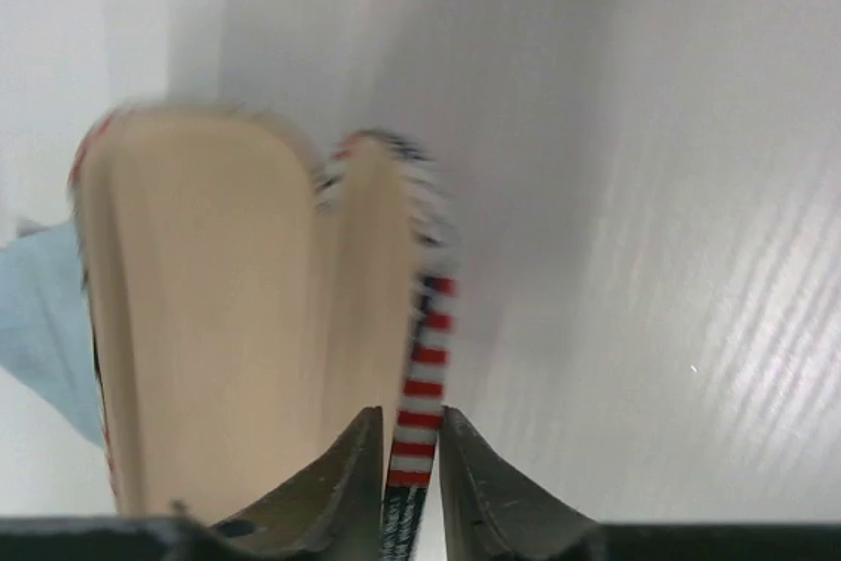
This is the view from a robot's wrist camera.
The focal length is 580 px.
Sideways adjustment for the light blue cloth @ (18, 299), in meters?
Seen from the wrist camera, the light blue cloth is offset from the fingertips by 0.161 m to the left.
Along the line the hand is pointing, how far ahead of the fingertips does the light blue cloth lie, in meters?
In the gripper's forward direction, the gap from the tips to the light blue cloth measures 0.085 m.
